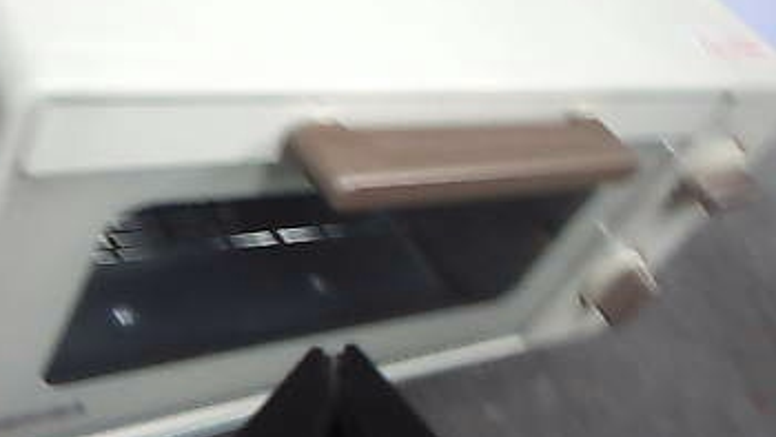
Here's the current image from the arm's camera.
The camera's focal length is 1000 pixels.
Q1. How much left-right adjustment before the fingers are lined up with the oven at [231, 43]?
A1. Left: 2.9 centimeters

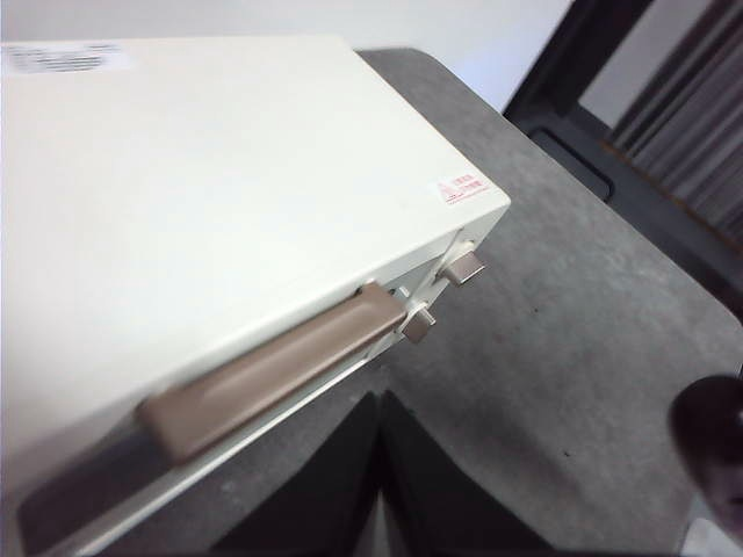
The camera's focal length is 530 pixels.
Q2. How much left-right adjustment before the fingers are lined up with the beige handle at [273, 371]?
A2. Left: 4.6 centimeters

